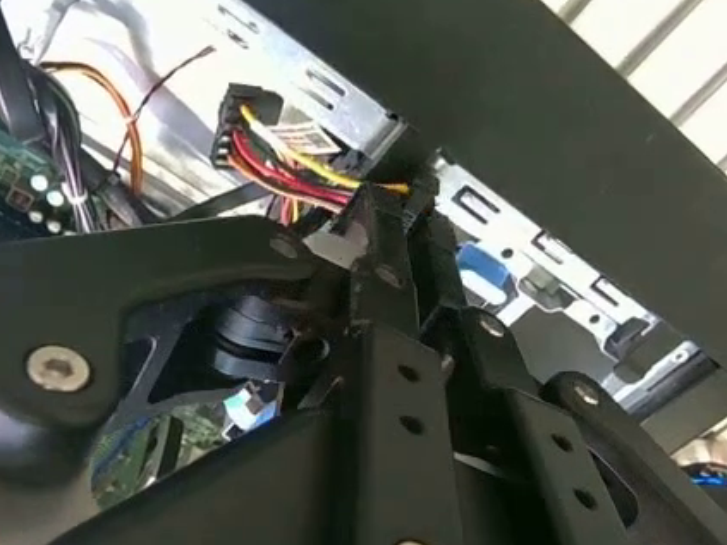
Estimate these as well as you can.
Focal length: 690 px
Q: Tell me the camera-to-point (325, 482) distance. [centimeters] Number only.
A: 7.6
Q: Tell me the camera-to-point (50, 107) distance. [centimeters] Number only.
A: 23.3
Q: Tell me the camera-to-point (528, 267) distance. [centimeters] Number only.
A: 18.6
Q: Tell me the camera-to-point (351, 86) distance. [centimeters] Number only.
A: 14.7
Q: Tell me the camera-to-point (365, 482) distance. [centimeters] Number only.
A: 6.9
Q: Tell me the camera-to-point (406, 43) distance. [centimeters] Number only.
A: 13.9
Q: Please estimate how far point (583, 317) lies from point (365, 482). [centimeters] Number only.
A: 14.3
